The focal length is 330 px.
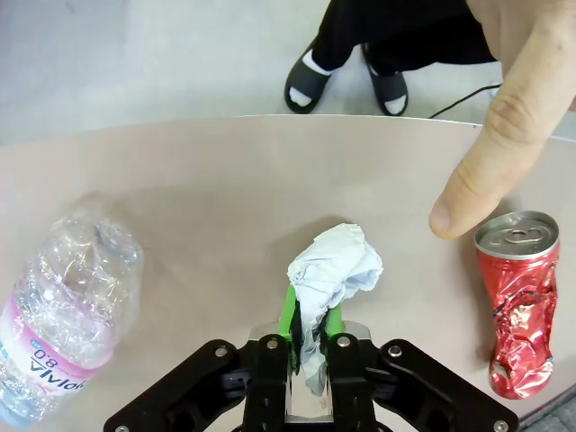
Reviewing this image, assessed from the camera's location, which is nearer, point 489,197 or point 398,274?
point 489,197

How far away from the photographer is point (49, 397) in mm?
115

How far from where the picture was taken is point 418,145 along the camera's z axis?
155 mm

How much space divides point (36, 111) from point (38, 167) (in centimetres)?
113.7

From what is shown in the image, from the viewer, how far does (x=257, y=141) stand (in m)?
0.144

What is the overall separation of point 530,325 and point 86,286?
0.225 meters

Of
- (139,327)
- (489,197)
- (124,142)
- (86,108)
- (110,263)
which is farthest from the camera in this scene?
(86,108)

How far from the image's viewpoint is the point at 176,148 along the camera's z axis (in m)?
0.140

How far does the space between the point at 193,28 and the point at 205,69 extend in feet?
0.511

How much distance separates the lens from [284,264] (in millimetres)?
160

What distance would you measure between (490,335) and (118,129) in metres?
0.262

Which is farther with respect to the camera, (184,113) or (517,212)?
(184,113)

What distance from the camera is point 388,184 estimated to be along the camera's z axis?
15.7 cm

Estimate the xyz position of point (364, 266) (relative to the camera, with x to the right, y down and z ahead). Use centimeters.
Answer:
(3.1, 1.9, 13.8)

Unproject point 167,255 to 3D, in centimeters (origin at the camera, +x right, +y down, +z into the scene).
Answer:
(-6.1, 1.6, 15.1)

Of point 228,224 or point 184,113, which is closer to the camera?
point 228,224

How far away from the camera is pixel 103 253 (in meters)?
0.115

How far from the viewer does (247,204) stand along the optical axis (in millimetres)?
150

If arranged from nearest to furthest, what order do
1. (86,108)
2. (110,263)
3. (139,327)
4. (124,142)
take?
(110,263) < (124,142) < (139,327) < (86,108)

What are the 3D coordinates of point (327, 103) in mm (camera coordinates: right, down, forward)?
(102, -347, 918)

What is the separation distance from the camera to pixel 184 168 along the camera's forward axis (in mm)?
143

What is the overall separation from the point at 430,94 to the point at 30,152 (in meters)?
1.140
